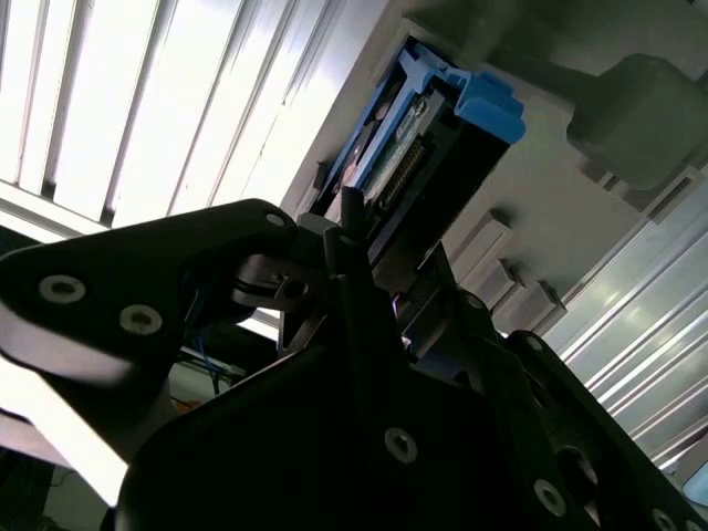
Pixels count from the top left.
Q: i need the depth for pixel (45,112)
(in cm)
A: about 26.5 centimetres
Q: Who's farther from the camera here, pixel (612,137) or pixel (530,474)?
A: pixel (612,137)
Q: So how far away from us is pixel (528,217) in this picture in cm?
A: about 28.2 centimetres
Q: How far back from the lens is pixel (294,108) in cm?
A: about 26.0 centimetres
